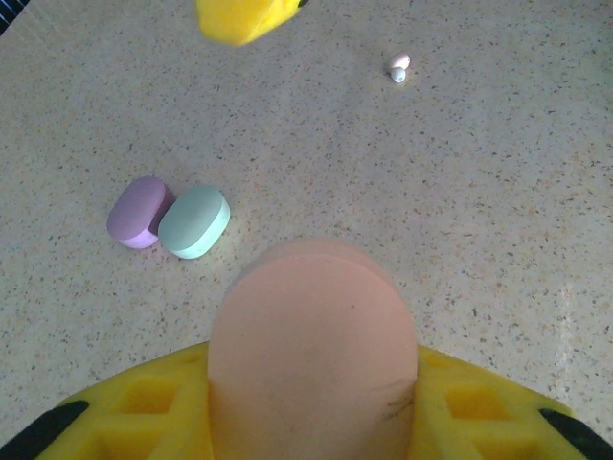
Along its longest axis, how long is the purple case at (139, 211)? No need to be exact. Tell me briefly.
The span of the purple case at (139, 211) along its longest direction is 6 cm.
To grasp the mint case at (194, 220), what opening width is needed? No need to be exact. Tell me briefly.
The estimated width of the mint case at (194, 220) is 6 cm.
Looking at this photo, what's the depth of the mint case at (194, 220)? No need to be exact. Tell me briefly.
From the lens, the mint case at (194, 220) is about 28 cm away.
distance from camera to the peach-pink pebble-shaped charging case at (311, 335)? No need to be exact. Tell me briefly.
The camera sees the peach-pink pebble-shaped charging case at (311, 335) at a depth of 6 cm.
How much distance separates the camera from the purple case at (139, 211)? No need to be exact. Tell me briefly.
The distance between the lens and the purple case at (139, 211) is 29 cm.
